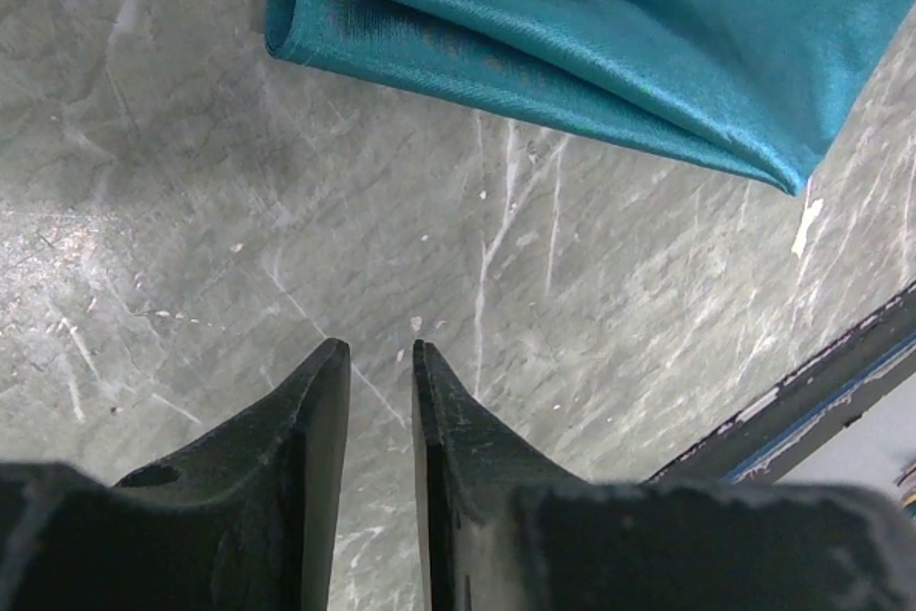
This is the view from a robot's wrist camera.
- the cloth @ [668, 27] horizontal side vs hand: right
- end effector approach offset of the cloth @ [668, 27]: 10.6 cm
